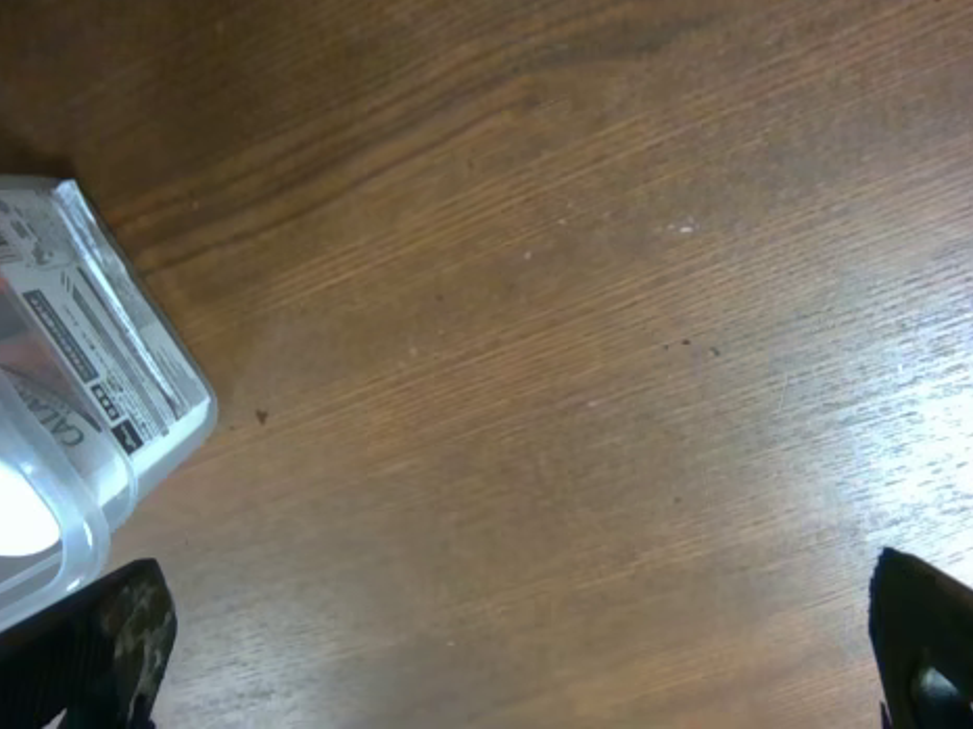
How far is the container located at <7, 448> in front of your fingers, counting only the gripper's forward direction? Report lengths in mm.
About 70 mm.
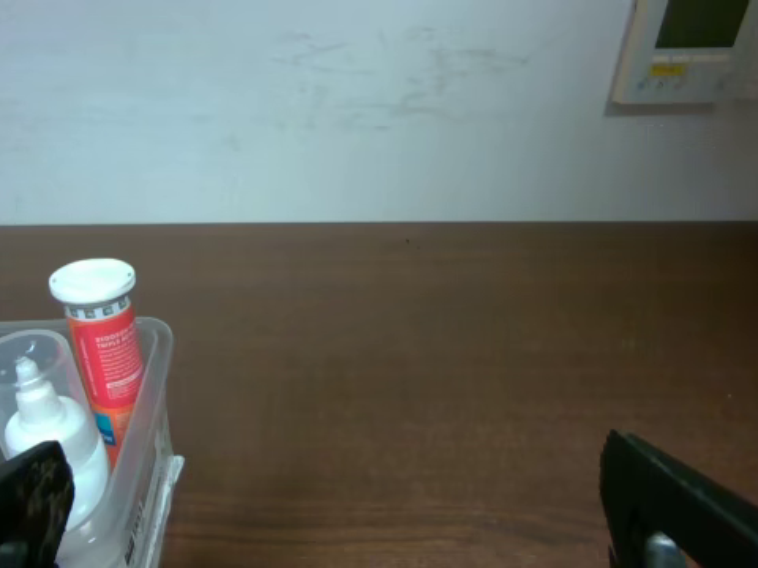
How far is the container located at <114, 541> in front of your fingers, counting only the gripper's forward direction? Report lengths in mm.
About 50 mm.
